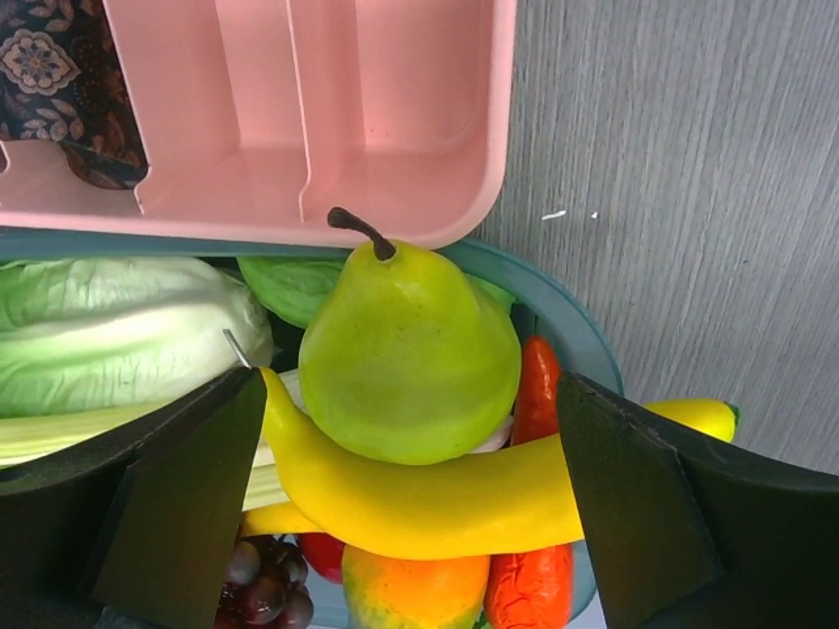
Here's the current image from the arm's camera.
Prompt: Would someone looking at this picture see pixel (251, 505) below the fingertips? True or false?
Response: true

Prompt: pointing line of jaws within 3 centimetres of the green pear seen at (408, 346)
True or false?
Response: true

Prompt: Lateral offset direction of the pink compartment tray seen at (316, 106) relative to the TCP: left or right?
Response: left

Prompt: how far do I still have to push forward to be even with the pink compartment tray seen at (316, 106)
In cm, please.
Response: 8.0 centimetres

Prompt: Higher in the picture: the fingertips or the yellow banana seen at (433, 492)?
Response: the fingertips

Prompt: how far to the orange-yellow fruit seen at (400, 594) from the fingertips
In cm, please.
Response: 11.2 centimetres

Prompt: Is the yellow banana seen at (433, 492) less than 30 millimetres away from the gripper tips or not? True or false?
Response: false

